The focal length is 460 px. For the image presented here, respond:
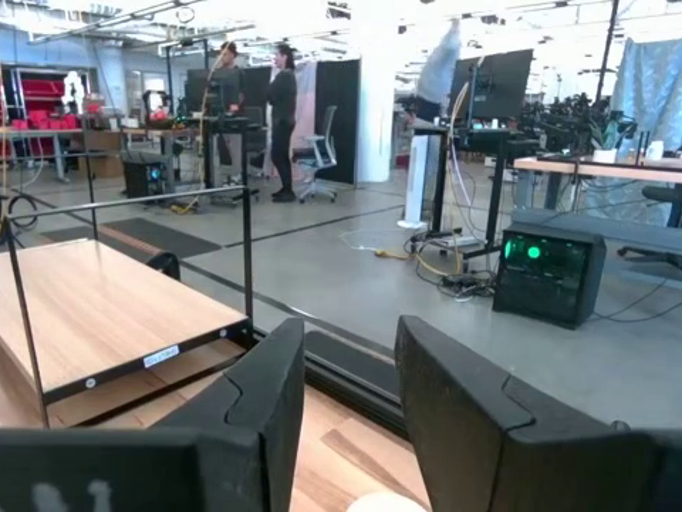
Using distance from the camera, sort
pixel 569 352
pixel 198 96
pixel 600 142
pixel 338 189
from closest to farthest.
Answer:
pixel 569 352, pixel 600 142, pixel 198 96, pixel 338 189

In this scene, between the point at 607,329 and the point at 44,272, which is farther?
the point at 607,329

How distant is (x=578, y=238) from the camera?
2470 millimetres

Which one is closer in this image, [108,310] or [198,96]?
[108,310]

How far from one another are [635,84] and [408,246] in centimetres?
203.5

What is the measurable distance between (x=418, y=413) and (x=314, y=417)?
0.320m

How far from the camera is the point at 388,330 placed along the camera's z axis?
2.454 metres

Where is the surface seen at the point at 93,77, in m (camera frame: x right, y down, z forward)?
(-2.600, -1.871, 4.645)

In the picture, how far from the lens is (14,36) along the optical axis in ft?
13.757

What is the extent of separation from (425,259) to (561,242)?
1.182 meters

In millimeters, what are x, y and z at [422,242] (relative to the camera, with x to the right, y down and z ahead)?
(631, -106, 3684)

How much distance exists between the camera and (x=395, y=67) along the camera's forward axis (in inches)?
206.85

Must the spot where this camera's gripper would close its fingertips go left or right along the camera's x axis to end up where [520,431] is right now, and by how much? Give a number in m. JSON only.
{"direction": "right", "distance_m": 0.020}

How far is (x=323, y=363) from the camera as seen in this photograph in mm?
449

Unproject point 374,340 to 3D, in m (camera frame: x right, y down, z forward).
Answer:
(0.162, 0.424, 2.337)

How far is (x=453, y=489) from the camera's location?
0.081m

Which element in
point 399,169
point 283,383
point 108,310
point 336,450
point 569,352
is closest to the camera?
point 283,383

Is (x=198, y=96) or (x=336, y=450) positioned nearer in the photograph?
(x=336, y=450)

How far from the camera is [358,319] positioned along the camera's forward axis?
256.3 centimetres

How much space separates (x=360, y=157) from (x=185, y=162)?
198.5 centimetres

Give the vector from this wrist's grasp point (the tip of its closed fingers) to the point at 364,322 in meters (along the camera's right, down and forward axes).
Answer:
(0.120, 0.342, 2.438)

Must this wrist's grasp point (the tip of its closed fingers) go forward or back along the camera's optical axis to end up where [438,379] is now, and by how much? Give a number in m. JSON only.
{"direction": "back", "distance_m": 0.026}

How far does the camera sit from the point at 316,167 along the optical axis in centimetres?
517.4

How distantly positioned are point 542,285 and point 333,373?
2.436 meters

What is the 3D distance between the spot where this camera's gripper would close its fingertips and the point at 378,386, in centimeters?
32.8

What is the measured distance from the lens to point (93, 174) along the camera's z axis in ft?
15.342

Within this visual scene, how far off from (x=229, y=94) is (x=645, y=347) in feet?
11.461
